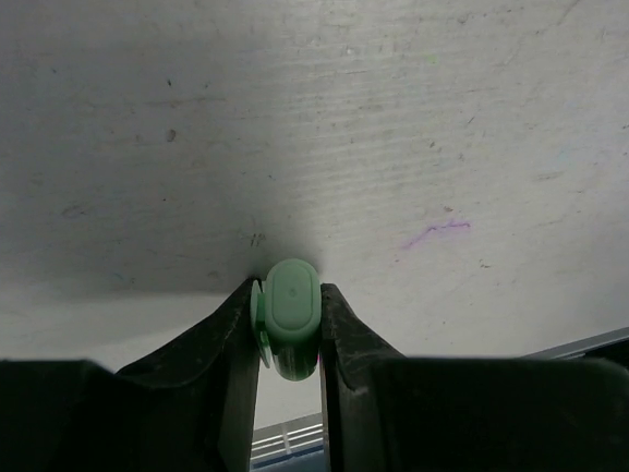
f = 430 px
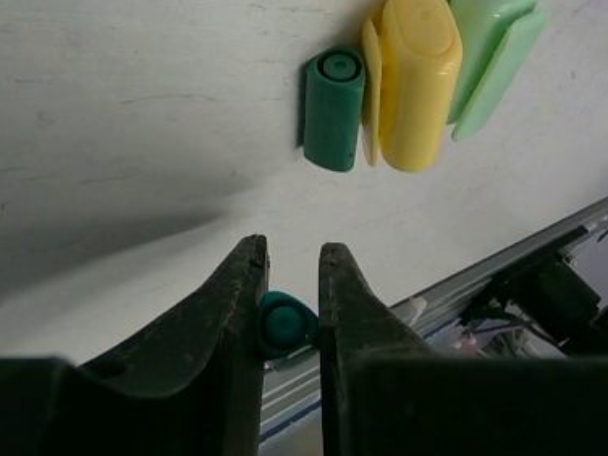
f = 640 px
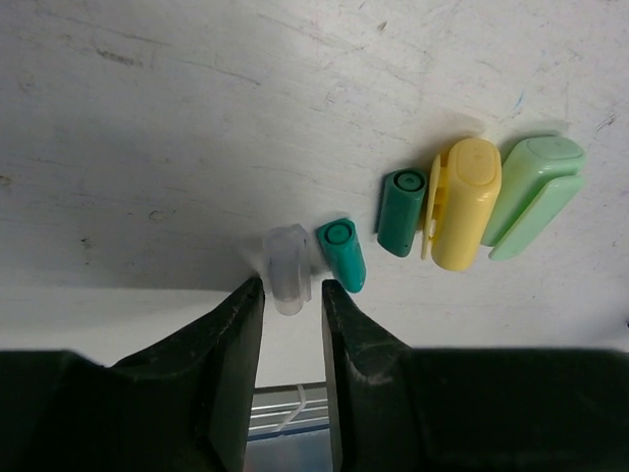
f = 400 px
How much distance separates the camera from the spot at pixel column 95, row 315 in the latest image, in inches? 5.3 in
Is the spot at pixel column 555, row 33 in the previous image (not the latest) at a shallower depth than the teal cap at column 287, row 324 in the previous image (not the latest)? nope
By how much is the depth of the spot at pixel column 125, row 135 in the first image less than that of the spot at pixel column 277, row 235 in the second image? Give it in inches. 3.7 in
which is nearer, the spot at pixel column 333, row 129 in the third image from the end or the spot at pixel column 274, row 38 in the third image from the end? the spot at pixel column 274, row 38 in the third image from the end
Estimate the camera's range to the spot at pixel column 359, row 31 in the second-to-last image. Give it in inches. 5.2 in
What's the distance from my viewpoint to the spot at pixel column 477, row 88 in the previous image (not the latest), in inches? 6.0 in
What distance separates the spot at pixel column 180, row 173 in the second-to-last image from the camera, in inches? 5.1 in
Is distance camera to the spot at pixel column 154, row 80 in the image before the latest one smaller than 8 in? yep
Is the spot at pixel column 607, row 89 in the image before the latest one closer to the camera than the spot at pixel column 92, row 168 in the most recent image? nope
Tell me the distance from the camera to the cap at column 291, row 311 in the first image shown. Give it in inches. 4.2 in
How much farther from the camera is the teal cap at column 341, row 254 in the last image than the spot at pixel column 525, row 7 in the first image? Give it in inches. 1.4 in
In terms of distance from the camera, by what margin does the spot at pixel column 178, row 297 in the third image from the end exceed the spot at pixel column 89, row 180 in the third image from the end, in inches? 1.8 in
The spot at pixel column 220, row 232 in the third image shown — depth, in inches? 4.8 in
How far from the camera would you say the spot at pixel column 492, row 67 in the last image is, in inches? 4.0 in
